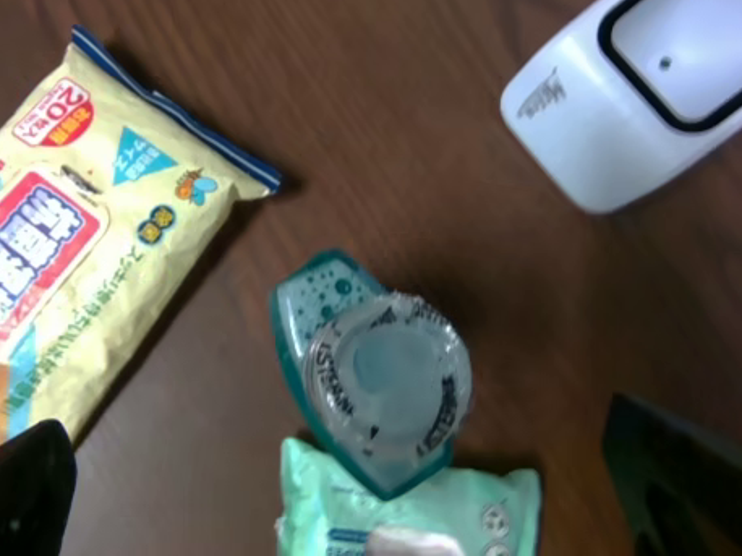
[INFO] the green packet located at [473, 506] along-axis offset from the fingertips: 0.10 m
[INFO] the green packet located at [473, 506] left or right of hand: right
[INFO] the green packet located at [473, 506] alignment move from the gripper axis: 0.07 m to the right, then 0.13 m down
